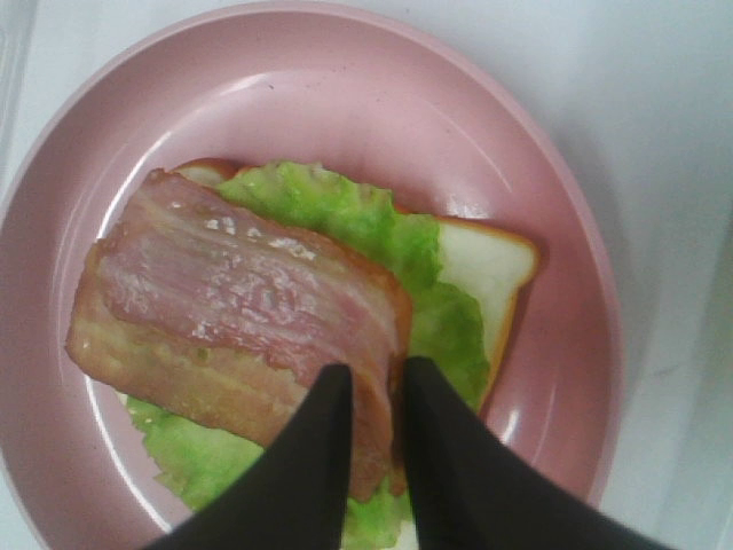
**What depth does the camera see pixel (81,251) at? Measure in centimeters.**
Around 21.3 cm.

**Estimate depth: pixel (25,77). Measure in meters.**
Around 0.233 m.

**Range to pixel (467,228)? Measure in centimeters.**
Around 16.6 cm.

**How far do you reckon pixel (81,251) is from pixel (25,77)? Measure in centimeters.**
Around 8.0 cm.

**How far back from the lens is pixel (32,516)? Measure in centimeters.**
Around 19.7 cm.

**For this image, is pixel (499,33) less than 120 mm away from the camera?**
No.

